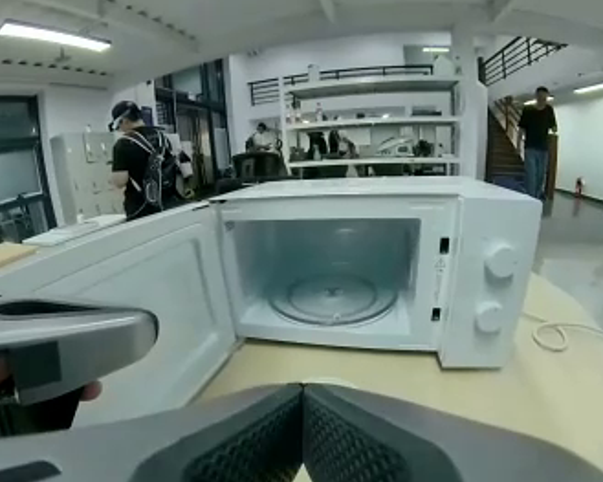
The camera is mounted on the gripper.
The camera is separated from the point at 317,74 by 2.8 m.
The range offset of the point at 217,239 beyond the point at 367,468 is 0.3 m.
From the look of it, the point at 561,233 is 3.1 m from the camera.
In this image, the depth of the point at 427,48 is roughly 4.4 m.
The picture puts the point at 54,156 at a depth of 3.2 m.
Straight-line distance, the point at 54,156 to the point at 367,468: 4.9 m.
